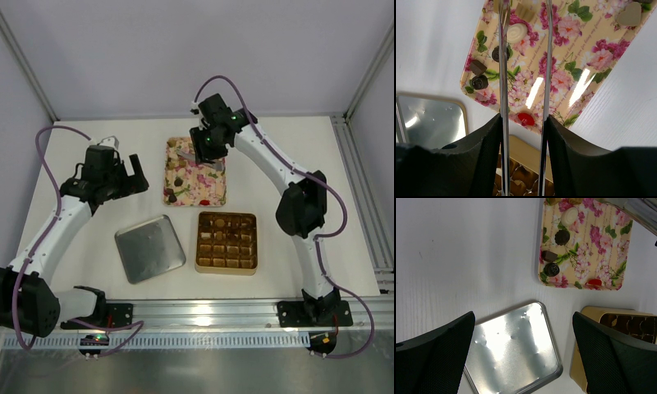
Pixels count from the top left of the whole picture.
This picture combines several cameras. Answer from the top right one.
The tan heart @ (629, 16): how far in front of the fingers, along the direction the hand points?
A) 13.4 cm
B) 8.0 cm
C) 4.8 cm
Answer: A
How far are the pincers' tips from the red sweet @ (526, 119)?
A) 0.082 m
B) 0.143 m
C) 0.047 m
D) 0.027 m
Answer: B
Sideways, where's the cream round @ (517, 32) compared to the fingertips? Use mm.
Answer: 13 mm left
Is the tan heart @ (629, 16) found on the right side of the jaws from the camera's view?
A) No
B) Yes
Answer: B
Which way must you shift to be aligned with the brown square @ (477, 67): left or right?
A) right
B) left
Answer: B
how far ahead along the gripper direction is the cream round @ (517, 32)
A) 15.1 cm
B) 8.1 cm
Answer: A
